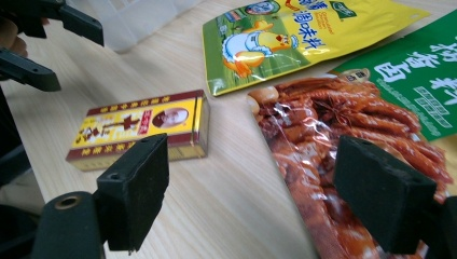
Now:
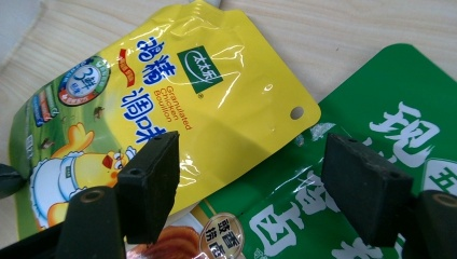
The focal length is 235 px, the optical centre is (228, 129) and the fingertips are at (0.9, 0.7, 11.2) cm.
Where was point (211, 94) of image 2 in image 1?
[348, 21]
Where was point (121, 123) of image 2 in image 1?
[291, 23]
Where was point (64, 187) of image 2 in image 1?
[248, 44]
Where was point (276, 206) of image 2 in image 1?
[392, 62]
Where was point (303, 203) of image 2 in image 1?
[410, 63]
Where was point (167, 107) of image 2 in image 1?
[320, 21]
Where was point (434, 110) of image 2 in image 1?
out of view
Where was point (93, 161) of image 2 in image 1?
[270, 36]
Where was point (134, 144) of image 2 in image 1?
[296, 34]
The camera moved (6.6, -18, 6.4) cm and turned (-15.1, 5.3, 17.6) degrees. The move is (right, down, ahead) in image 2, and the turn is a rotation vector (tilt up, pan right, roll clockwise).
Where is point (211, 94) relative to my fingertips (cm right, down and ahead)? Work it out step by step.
Match in image 1: (348, 21)
Lens distortion: small
Without the rotation = (348, 21) rotated by (15.1, -5.3, -17.6) degrees = (289, -95)
Parallax in y = -95 - 94 = -189 px
Pixels from centre = -95 - 129 = -224 px
Depth = (focal length * move down - pixels from centre * move ahead) / parallax = (235 * (-18) - (-224) * 6.4) / (-189) = (-4230 - (-1433.6)) / (-189) = -2796.4 / (-189) = 14.8 cm
Right of the camera = (x - centre x) * depth / focal length = (211 - 228) * 14.8 / 235 = -1.1 cm
Down from the camera = (y - centre y) * depth / focal length = (94 - 129) * 14.8 / 235 = -2.2 cm
From the fingertips = (right, down, depth) - fingertips = (-1.1, -2.2, 14.8) - (0.9, 0.7, 11.2) = (-2.0, -2.9, 3.6) cm
Is that point where the fingertips would close? no
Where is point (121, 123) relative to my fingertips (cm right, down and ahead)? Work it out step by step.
Match in image 1: (291, 23)
Lens distortion: small
Without the rotation = (291, 23) rotated by (15.1, -5.3, -17.6) degrees = (227, -75)
Parallax in y = -75 - 123 = -198 px
Pixels from centre = -75 - 129 = -204 px
Depth = (focal length * move down - pixels from centre * move ahead) / parallax = (235 * (-18) - (-204) * 6.4) / (-198) = (-4230 - (-1305.6)) / (-198) = -2924.4 / (-198) = 14.8 cm
Right of the camera = (x - centre x) * depth / focal length = (121 - 228) * 14.8 / 235 = -6.7 cm
Down from the camera = (y - centre y) * depth / focal length = (123 - 129) * 14.8 / 235 = -0.4 cm
From the fingertips = (right, down, depth) - fingertips = (-6.7, -0.4, 14.8) - (0.9, 0.7, 11.2) = (-7.6, -1.1, 3.6) cm
Is that point where the fingertips would close? no
